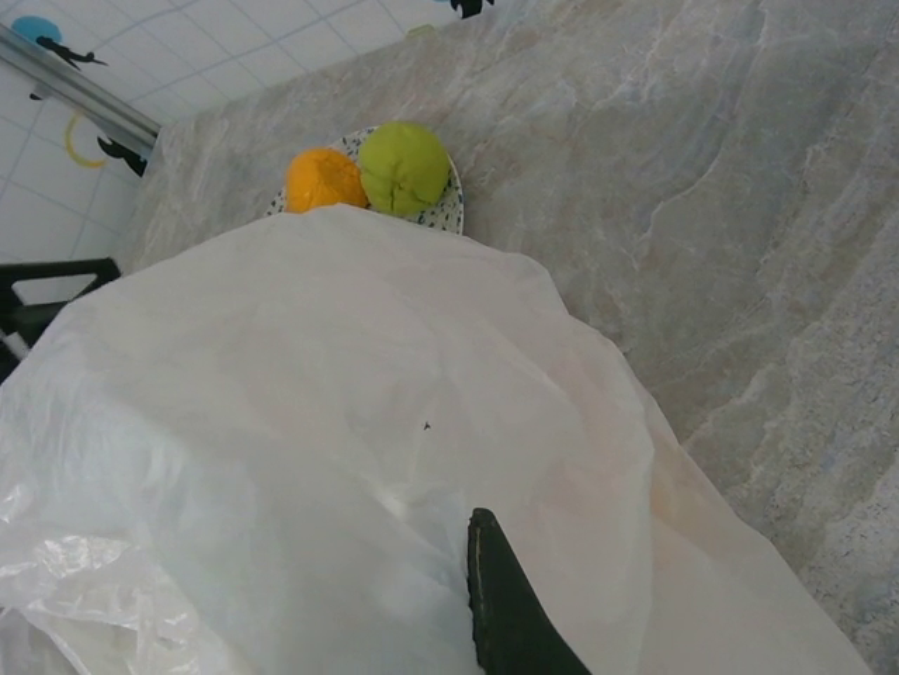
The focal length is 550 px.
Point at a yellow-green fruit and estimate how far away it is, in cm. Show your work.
Position in the image: (403, 161)
Opposite edges: (361, 168), (448, 168)
Size in the image = 448 - 361 = 87 px
Actual size ≈ 6.1 cm
Distance from the camera = focal length × actual size / size in the image = 550 × 6.1 / 87 = 38.6 cm
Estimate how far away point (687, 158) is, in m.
0.33
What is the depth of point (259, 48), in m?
0.61
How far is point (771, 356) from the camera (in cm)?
27.2
